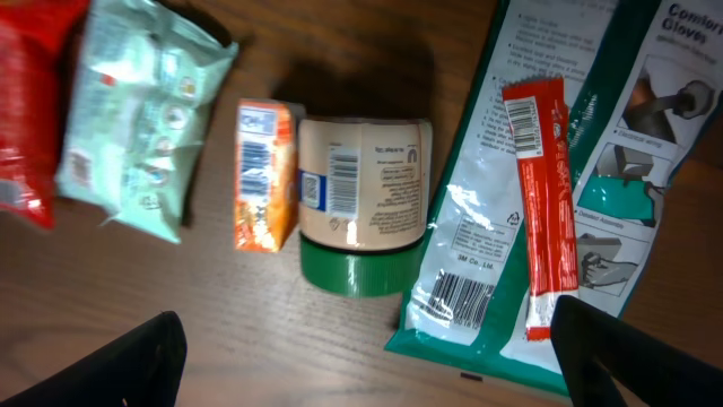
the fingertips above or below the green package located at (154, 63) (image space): Below
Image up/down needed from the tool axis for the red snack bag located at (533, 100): Up
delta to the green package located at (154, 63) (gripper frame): 0.108 m to the left, then 0.057 m up, then 0.131 m forward
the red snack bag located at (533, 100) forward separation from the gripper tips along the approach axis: 0.130 m
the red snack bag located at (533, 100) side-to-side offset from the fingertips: 0.094 m to the right
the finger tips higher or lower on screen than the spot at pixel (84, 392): Higher
